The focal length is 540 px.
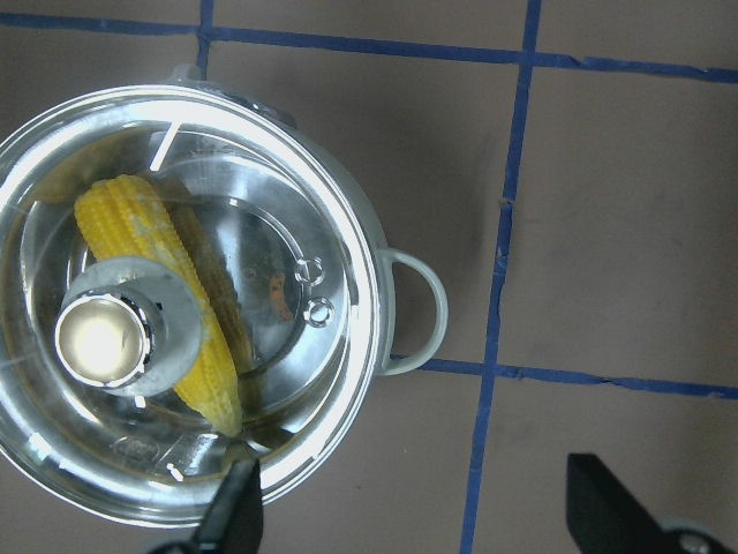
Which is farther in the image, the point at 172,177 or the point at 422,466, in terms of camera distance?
the point at 422,466

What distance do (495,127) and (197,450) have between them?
0.306m

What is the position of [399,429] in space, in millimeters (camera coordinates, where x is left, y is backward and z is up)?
(-23, -430, -123)

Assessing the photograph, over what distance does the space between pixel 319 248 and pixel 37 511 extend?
0.344 m

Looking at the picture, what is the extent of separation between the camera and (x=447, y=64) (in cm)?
39.7

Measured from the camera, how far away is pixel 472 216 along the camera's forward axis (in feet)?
1.340

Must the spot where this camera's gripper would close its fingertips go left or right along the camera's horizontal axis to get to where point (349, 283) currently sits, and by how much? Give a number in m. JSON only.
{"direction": "left", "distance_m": 0.024}

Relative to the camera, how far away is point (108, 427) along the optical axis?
334 millimetres

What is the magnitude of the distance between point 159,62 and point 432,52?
0.206 meters

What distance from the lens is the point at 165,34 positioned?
0.403m

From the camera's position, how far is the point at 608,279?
16.14 inches

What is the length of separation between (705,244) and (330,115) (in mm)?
299

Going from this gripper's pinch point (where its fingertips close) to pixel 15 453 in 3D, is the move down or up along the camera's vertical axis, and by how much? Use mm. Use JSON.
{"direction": "down", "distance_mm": 42}

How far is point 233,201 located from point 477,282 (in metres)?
0.191

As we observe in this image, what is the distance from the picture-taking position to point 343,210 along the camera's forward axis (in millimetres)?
282

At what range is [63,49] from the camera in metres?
0.407

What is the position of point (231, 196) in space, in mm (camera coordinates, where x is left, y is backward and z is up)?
(94, -360, 54)

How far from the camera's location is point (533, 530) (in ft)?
1.429

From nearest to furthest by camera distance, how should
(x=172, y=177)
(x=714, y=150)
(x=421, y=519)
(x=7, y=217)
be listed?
(x=7, y=217)
(x=172, y=177)
(x=714, y=150)
(x=421, y=519)

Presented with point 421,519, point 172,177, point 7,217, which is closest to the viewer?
point 7,217

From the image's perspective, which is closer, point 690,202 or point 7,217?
point 7,217

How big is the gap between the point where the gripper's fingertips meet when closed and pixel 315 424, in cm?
15.2

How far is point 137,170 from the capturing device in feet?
1.107

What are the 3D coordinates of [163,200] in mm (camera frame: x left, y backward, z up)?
(136, -351, 50)

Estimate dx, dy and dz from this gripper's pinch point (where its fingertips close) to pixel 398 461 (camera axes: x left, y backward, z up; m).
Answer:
(-0.010, -0.273, -0.091)

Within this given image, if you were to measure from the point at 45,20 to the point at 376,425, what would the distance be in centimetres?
40.4
